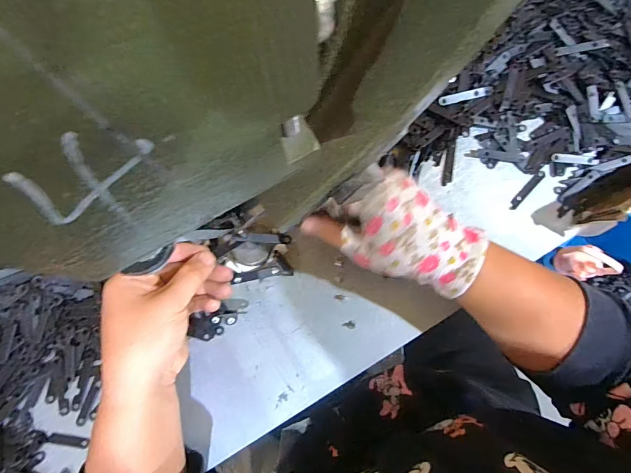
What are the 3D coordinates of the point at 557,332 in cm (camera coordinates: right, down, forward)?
(17.9, 7.1, 27.7)

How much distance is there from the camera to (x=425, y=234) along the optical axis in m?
0.271

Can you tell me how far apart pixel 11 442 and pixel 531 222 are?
1.688ft

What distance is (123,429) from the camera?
0.887 ft

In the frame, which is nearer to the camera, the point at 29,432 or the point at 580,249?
the point at 29,432

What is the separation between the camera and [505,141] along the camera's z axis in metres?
0.391

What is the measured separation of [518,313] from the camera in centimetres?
28.9

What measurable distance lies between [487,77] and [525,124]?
6.5 centimetres

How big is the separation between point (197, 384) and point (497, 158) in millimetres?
366

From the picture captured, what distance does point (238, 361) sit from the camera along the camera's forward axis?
0.353 meters

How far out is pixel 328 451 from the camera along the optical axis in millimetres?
437

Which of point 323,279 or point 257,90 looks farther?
point 323,279

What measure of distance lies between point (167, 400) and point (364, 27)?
28.9 cm

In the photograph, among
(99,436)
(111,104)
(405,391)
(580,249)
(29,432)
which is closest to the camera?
(111,104)

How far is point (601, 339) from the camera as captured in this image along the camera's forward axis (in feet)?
0.888

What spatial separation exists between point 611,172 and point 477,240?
0.702 ft

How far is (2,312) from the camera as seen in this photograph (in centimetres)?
35.5

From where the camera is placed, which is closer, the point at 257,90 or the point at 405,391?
the point at 257,90

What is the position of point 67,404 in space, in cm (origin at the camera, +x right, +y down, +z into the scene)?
(-21.7, 14.8, 34.9)

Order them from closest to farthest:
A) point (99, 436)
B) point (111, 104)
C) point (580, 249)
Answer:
point (111, 104), point (99, 436), point (580, 249)

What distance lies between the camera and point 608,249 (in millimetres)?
1110

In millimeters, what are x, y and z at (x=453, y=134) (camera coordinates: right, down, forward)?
(141, -103, 385)

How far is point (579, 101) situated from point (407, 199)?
267mm
